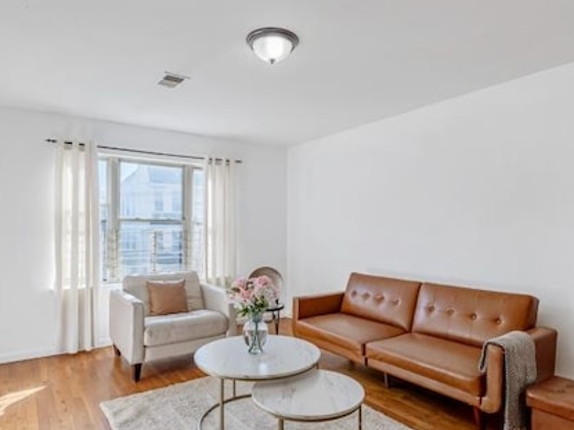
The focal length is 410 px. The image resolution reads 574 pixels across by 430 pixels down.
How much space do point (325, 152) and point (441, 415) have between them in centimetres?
329

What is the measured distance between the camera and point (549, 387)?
2.32 m

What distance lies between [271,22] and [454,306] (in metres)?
2.48

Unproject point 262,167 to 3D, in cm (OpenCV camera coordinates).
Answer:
(-33, -63, 561)

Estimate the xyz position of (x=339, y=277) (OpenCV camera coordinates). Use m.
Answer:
(0.64, 0.75, 4.88)

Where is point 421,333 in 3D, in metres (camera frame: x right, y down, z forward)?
(1.13, 1.00, 3.36)

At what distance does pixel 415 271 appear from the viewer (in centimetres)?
396

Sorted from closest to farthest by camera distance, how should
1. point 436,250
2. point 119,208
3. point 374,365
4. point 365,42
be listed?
point 365,42 < point 374,365 < point 436,250 < point 119,208

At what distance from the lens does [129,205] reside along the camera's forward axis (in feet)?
15.4

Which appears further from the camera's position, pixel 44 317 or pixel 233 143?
pixel 233 143

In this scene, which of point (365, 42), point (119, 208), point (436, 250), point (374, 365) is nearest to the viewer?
point (365, 42)

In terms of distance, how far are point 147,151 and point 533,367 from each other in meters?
4.15

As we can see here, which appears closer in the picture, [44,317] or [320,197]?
[44,317]

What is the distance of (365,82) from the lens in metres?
3.27

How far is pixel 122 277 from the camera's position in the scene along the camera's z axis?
456cm

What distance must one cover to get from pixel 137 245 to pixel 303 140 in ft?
7.97

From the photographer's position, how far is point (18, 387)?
326 centimetres

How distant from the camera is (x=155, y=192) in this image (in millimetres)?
4871

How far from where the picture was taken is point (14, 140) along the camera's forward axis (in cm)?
400

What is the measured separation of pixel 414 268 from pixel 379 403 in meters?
1.45

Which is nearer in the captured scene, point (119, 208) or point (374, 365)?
point (374, 365)

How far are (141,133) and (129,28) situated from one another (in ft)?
7.79

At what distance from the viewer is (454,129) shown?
3.65 meters
